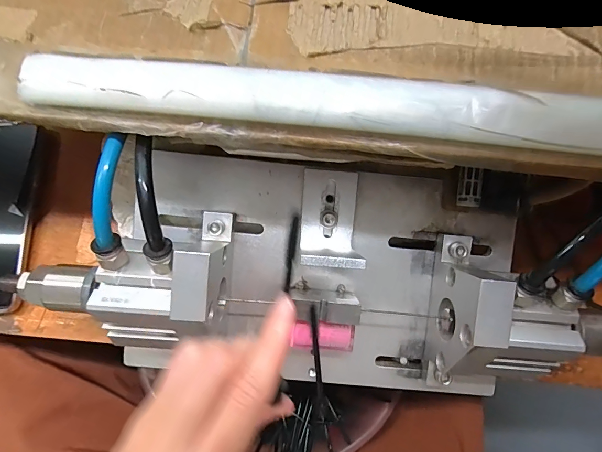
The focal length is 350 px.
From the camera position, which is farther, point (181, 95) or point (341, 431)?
point (341, 431)

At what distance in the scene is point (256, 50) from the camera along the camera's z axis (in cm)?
18.5

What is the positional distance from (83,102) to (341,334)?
199 mm

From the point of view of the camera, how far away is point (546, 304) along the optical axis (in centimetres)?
20.4

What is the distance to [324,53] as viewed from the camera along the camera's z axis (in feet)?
0.604

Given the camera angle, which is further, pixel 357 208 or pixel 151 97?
pixel 357 208

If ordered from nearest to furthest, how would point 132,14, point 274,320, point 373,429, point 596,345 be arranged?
1. point 274,320
2. point 132,14
3. point 596,345
4. point 373,429

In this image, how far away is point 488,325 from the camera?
0.191 meters

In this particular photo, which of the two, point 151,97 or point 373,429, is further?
point 373,429

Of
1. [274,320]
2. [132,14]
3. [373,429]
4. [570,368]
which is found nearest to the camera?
[274,320]

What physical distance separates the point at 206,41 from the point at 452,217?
19.6 cm

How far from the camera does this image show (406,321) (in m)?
0.260

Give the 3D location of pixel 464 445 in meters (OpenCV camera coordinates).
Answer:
(0.181, 0.242, 0.384)

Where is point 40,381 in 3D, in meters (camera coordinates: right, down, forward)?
(-0.260, 0.155, 0.355)

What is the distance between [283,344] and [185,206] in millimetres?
139

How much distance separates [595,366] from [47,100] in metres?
0.416

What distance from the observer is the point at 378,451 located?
0.401m

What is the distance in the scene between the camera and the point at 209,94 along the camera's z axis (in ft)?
0.543

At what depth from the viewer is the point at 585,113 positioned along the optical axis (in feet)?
0.524

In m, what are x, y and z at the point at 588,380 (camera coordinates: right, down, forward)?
(0.231, 0.124, 0.278)

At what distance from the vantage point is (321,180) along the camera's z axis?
24.6cm

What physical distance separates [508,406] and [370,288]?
3.564 ft
